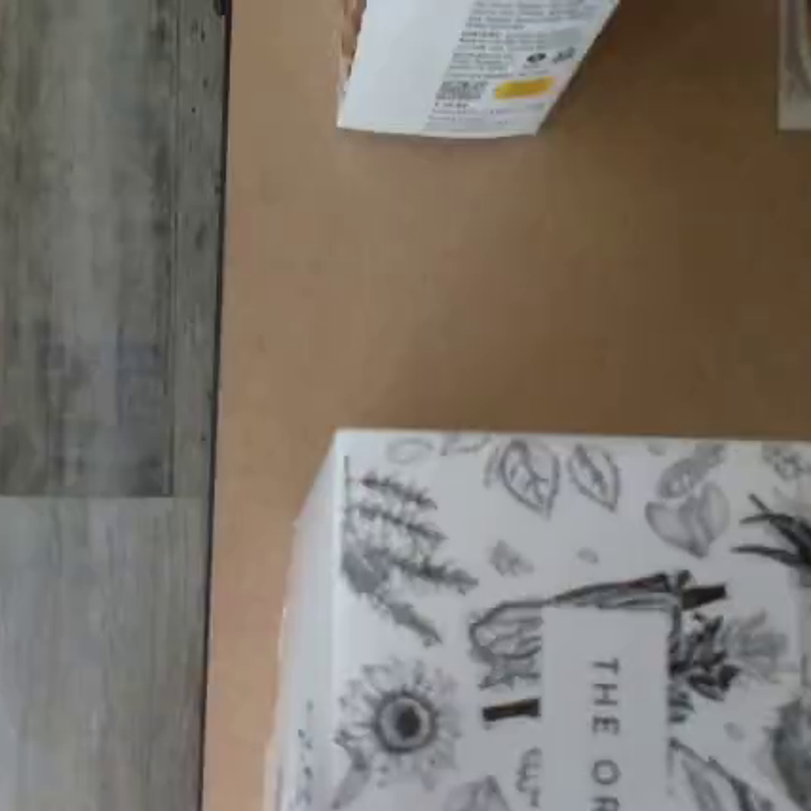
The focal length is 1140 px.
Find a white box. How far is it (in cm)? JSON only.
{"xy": [432, 67], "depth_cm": 28.4}
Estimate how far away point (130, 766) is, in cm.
38.5
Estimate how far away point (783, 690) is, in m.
0.133
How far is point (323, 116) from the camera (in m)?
0.333
